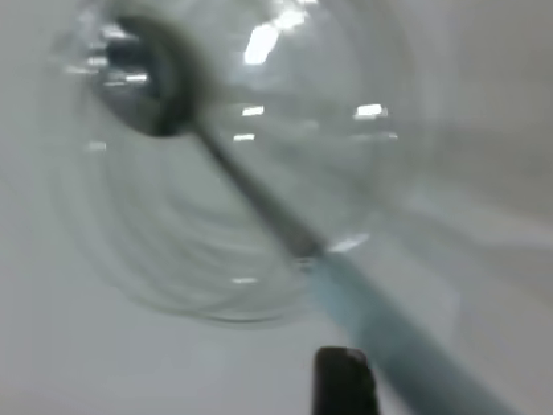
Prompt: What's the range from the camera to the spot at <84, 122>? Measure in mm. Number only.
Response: 203

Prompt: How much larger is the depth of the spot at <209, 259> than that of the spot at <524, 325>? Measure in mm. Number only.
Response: 36

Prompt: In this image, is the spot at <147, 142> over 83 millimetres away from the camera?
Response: Yes.

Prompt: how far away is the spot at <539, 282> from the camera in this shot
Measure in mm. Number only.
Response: 150

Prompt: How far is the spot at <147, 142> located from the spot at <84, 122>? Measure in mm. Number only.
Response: 22

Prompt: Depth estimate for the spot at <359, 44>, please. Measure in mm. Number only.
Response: 158

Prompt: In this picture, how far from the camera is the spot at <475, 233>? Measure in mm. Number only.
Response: 154

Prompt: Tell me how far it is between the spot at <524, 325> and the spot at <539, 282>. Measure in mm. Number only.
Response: 9

